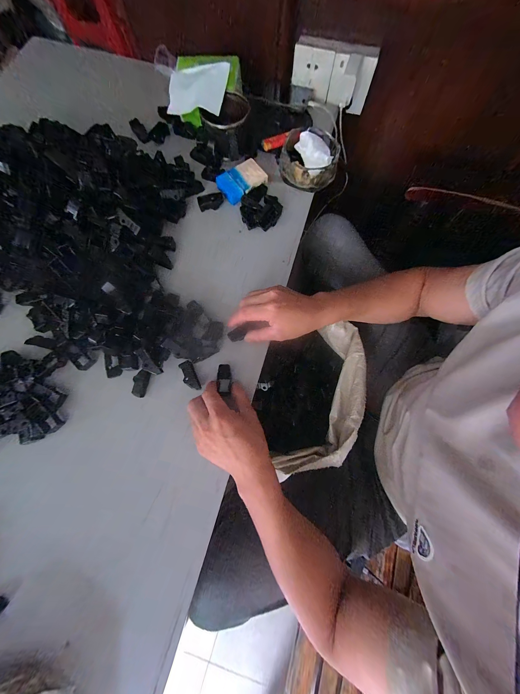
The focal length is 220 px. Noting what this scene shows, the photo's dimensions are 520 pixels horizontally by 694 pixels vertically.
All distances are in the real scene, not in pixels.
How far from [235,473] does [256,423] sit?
0.220ft

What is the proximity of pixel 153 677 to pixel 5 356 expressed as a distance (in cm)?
50.0

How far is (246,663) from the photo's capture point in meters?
0.712

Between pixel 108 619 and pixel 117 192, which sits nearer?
pixel 108 619

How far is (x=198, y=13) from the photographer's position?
454mm

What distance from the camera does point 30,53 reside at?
534mm

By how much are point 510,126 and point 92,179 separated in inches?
32.60

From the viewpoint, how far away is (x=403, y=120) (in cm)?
52.7

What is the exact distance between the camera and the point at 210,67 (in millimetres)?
416

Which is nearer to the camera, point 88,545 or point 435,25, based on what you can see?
point 88,545

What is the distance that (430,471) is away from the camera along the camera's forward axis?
0.880 ft

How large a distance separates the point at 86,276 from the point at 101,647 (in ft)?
1.642

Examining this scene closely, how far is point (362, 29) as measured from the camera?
413mm

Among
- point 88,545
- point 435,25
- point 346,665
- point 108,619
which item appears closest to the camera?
point 346,665

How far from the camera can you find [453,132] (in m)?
0.514

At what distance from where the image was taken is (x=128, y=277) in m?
0.383

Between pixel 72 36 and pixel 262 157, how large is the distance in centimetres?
183.9

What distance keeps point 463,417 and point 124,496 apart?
52.2 cm

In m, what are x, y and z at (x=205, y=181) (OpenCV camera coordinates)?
(-0.114, -0.347, 0.468)

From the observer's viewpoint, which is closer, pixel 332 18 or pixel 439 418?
pixel 439 418

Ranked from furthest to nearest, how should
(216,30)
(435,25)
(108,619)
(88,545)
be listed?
(216,30), (435,25), (88,545), (108,619)

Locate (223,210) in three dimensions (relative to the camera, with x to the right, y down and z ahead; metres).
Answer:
(-0.073, -0.275, 0.449)

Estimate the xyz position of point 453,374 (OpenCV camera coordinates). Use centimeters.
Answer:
(24.7, 3.5, 28.5)
